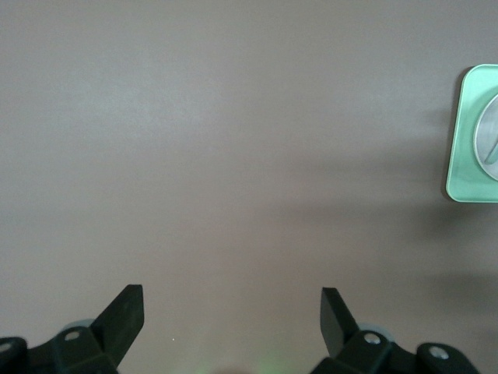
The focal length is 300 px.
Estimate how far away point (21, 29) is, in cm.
54.6
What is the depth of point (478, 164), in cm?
59.4
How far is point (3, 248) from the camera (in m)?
0.621
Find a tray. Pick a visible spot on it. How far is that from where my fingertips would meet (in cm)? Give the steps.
Where the fingertips would meet: pixel (232, 304), depth ≈ 16.4 cm
Tray: pixel (462, 147), depth ≈ 59.6 cm
Ahead = object depth − fingertip depth = 59.6 − 16.4 = 43.2 cm
Right of the fingertips ≈ 43.2 cm
Down from the fingertips ≈ -14.7 cm
Total distance = √(ahead² + right² + down²) = √(43.2² + 43.2² + (-14.7)²) = 62.8 cm
